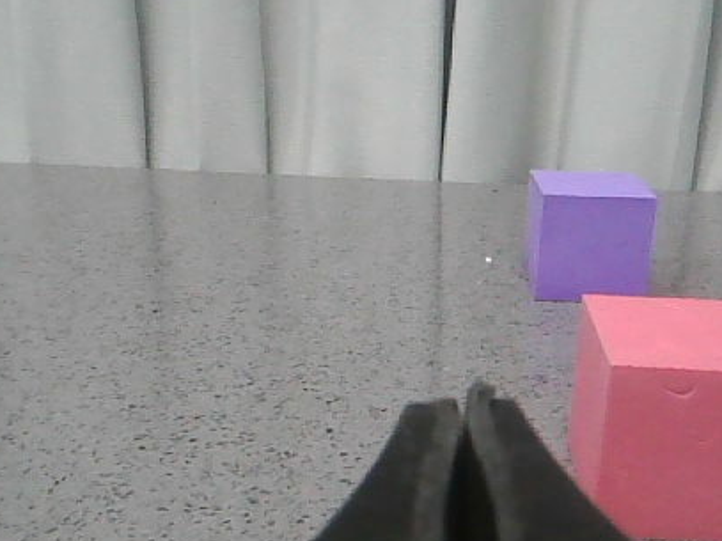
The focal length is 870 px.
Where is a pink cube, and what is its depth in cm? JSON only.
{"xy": [689, 401], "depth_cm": 26.1}
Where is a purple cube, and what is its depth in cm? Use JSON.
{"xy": [589, 217], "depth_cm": 45.9}
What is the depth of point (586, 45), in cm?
69.9
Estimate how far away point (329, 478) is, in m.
0.30
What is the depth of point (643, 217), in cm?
46.0
